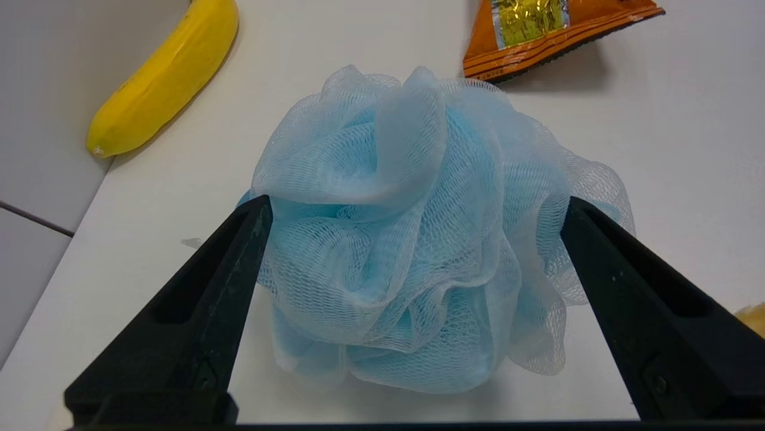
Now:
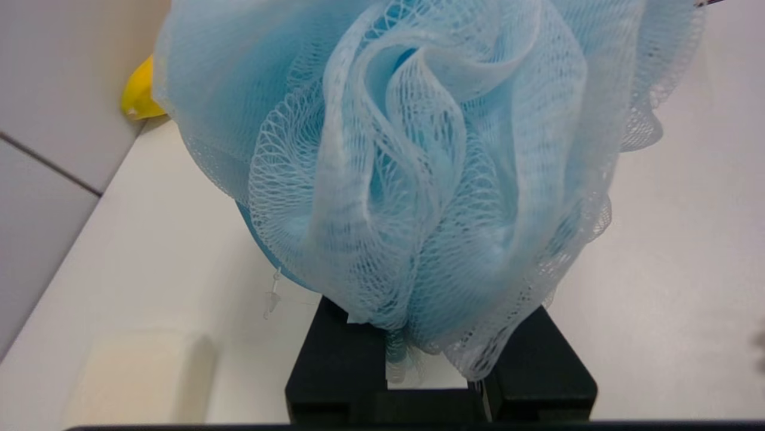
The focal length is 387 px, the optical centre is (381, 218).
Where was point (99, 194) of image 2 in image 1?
[70, 234]
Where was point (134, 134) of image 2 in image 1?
[102, 171]
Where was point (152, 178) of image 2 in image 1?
[122, 215]
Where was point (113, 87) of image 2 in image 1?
[77, 129]
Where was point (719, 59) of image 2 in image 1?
[656, 71]
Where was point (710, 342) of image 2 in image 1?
hidden
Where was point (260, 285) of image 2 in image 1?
hidden
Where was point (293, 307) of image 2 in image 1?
[258, 338]
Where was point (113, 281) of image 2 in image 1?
[88, 321]
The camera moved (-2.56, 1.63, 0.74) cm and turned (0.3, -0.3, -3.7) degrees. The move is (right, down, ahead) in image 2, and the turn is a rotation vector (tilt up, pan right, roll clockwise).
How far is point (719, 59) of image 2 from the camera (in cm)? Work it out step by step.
Match in image 1: (656, 71)
Lens distortion: small
With the camera's turn undone = (656, 71) rotated by (-0.3, 0.3, 3.7) degrees = (667, 91)
Shift in x = 667 - 719 = -52 px
Pixels from centre = 667 - 381 = 286 px
Depth = (focal length * move right - pixels from centre * move ahead) / shift = (387 * (-2.56) - 286 * 0.74) / (-52) = (-990.72 - 211.64) / (-52) = -1202.36 / (-52) = 23.1 cm
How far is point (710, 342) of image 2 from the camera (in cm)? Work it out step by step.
Match in image 1: hidden, so can't triangulate
Depth: about 16.5 cm
